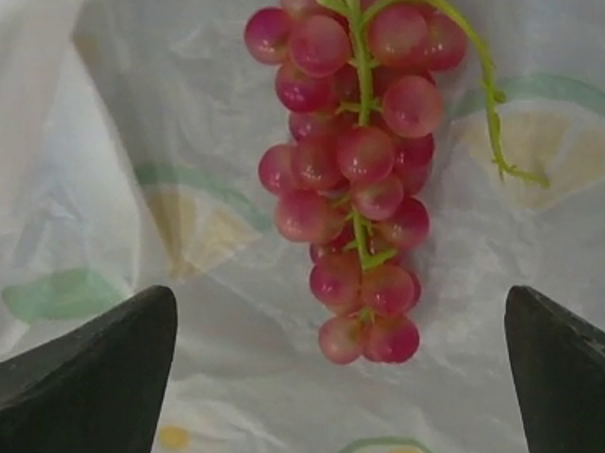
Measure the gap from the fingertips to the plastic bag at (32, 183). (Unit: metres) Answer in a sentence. The gap between the jaw tips and the plastic bag at (32, 183) is about 0.182 metres.
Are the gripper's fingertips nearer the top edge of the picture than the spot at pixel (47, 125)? No.
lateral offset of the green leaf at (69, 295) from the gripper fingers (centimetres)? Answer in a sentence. Compared with the fingertips, the green leaf at (69, 295) sits off to the side by 12.7 centimetres to the left.
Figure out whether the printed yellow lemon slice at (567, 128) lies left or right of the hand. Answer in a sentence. To center on the printed yellow lemon slice at (567, 128), the arm must translate right.
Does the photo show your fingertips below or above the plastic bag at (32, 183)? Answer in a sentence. In the photo, the fingertips are below the plastic bag at (32, 183).
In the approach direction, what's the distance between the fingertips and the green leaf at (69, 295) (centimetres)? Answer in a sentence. Only counting the approach direction, the green leaf at (69, 295) is forward of the fingertip plane by 7.5 centimetres.
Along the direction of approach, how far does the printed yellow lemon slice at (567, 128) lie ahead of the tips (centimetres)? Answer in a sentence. Measured along the approach axis, the fingertips are short of the printed yellow lemon slice at (567, 128) by 8.4 centimetres.
